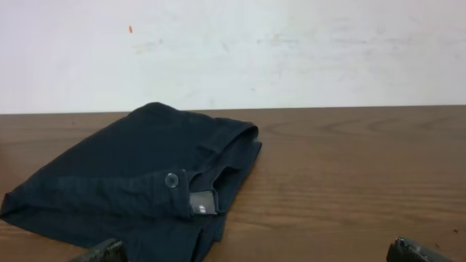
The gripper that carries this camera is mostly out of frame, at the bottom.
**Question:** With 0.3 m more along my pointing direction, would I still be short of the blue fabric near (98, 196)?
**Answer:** No.

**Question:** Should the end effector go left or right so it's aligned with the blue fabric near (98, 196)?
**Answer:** left

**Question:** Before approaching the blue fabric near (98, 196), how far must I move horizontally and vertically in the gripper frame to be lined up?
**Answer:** 0.176 m to the left, 0.103 m down.

